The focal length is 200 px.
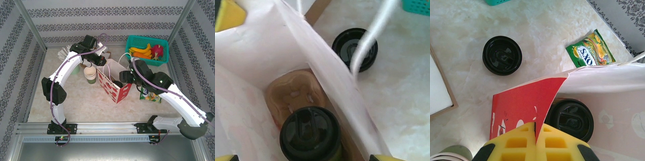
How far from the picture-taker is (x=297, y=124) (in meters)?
0.278

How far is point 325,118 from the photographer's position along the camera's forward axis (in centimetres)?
27.8

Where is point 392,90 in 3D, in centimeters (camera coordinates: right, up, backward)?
(13.6, -1.9, -40.8)

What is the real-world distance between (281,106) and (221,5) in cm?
24.6

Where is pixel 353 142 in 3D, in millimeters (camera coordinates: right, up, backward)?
(51, -101, -334)

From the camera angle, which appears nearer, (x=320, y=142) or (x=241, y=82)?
(x=320, y=142)

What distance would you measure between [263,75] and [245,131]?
0.421 feet

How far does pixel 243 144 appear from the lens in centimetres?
22.1

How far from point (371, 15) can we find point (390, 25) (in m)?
0.049

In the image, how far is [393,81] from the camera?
0.415 meters

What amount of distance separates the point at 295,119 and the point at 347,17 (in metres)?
0.300

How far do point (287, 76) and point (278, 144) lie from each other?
13.0cm

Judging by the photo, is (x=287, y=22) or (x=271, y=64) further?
(x=271, y=64)

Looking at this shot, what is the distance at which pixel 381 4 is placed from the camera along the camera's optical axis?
0.483 meters

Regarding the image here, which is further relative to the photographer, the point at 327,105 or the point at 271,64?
the point at 327,105

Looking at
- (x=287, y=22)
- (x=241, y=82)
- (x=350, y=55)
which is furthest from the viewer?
(x=350, y=55)

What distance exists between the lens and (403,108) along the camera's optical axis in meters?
0.392

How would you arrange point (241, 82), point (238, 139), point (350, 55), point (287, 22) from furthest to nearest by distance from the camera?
point (350, 55), point (241, 82), point (287, 22), point (238, 139)

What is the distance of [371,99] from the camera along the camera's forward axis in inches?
16.06

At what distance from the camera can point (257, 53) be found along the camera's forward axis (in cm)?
28.3

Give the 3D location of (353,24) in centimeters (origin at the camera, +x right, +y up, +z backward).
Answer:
(7.1, 12.8, -47.5)

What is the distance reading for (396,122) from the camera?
38.6 centimetres

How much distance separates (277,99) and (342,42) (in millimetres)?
177
